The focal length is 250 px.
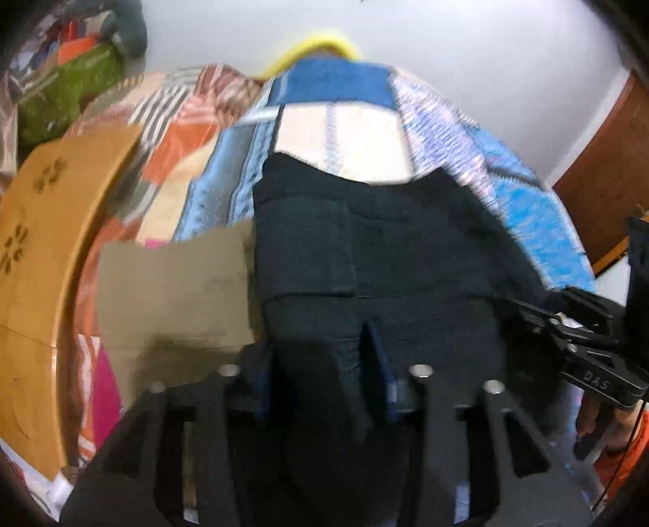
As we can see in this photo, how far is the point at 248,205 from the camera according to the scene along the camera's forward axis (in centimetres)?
21.3

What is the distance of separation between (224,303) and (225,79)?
0.56m

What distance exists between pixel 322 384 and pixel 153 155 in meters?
0.46

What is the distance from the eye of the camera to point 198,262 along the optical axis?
13.0 cm

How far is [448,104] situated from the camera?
36.0 cm

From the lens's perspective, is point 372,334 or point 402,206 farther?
point 402,206

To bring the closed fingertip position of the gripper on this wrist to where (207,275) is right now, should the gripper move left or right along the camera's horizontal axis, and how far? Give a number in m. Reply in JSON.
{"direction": "left", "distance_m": 0.064}

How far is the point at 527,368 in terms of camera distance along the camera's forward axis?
4.61 inches

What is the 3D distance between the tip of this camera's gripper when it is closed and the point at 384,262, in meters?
0.05

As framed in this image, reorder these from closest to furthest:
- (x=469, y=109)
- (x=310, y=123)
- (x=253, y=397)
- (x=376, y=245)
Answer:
(x=253, y=397), (x=376, y=245), (x=310, y=123), (x=469, y=109)

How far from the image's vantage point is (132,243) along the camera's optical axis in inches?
4.68

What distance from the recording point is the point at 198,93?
40.5 cm

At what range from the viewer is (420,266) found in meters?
0.15

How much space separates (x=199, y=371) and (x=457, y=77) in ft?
4.92

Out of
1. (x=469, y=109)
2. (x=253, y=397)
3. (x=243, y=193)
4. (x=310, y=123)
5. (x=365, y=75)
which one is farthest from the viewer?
(x=469, y=109)

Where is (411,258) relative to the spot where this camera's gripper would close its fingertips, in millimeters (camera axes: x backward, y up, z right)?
(-26, 37, 56)

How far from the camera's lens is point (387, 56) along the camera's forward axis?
0.84 m

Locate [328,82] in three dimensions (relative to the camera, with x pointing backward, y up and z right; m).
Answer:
(-0.315, 0.278, 0.005)

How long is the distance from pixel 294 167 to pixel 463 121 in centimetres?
41.0

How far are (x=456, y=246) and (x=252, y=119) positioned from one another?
28.7 centimetres

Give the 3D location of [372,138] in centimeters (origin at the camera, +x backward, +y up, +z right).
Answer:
(-26.4, 14.5, 5.5)

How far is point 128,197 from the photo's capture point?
28.4cm

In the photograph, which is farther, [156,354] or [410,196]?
[410,196]

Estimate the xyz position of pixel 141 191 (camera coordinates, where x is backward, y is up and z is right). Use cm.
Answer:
(-31.1, 11.4, -29.8)

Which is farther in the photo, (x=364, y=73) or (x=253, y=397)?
(x=364, y=73)

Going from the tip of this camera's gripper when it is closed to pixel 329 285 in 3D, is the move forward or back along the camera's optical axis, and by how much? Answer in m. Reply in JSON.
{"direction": "back", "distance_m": 0.019}

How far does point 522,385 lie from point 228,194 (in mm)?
291
